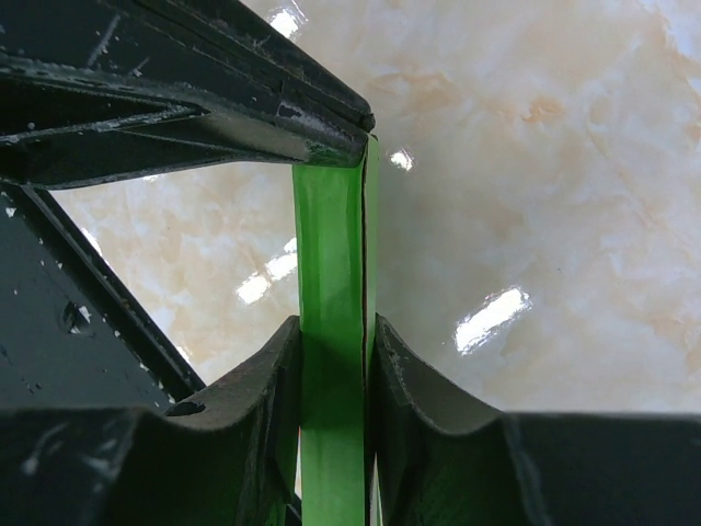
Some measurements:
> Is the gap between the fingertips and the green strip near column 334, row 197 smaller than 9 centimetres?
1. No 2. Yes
2
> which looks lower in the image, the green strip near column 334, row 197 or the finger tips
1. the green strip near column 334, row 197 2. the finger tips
2
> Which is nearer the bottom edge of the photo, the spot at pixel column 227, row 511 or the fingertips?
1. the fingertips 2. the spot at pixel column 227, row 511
2
